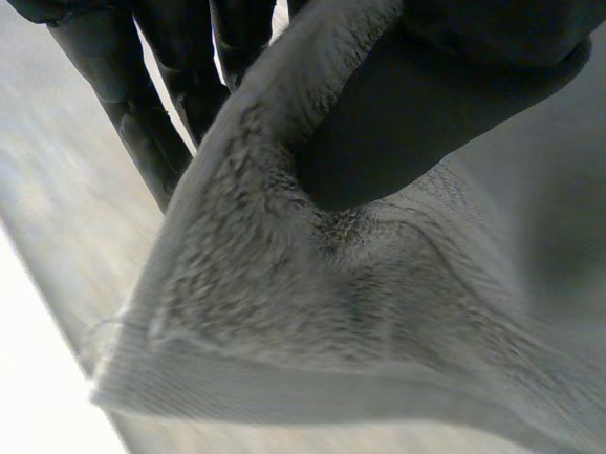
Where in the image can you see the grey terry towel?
[311,297]

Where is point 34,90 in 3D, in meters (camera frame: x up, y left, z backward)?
(0.251, 0.496, -0.750)

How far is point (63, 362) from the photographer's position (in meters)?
0.653

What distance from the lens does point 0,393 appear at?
587mm

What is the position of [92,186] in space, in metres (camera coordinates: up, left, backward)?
(0.071, 0.364, -0.707)

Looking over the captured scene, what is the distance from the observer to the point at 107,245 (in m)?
0.686

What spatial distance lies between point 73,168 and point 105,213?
0.108 m

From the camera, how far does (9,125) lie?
29.42 inches

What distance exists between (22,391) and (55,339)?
89 mm

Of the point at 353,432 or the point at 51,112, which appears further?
the point at 51,112

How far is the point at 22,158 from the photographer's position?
2.419 ft

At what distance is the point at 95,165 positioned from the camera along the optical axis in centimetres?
71.1

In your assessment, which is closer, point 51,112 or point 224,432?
point 224,432

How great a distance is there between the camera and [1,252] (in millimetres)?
698

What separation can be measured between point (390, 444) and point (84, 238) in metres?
0.575

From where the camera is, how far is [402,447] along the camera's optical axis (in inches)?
20.13

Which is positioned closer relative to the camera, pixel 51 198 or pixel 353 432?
pixel 353 432

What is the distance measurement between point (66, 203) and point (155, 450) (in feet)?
1.426
